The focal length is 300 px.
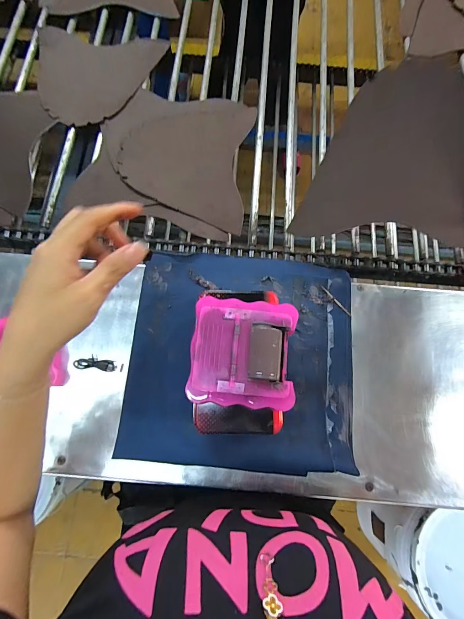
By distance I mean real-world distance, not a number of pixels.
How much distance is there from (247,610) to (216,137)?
62.3cm

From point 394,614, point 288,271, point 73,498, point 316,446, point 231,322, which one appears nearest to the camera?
point 394,614

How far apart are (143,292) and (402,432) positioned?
413 millimetres

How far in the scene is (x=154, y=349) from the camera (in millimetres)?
430

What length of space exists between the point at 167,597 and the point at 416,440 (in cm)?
36.5

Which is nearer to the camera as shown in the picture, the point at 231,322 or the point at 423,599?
the point at 231,322

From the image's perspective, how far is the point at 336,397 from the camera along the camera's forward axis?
1.377ft

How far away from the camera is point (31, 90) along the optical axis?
1.887 feet

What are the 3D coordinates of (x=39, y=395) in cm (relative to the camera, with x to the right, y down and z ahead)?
(-16.3, 7.3, 25.6)

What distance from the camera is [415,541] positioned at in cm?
72.2

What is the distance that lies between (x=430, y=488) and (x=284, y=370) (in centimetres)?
28.0

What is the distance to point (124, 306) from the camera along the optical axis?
0.453 metres

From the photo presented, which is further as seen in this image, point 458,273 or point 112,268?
point 458,273

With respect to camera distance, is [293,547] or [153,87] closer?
[293,547]

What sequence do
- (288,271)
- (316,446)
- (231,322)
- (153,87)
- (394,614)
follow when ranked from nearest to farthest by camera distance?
(394,614) → (231,322) → (316,446) → (288,271) → (153,87)

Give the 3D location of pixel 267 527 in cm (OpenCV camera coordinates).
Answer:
(3.0, 18.3, 25.5)

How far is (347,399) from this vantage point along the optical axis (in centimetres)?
42.1

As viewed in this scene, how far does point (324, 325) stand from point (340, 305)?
0.134ft

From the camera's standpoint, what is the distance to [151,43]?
0.611 metres

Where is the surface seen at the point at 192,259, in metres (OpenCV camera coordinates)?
(-0.061, -0.076, 0.468)

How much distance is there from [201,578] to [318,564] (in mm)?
86

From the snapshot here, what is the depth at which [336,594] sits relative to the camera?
0.675 feet

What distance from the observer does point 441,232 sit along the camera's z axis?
1.316 feet
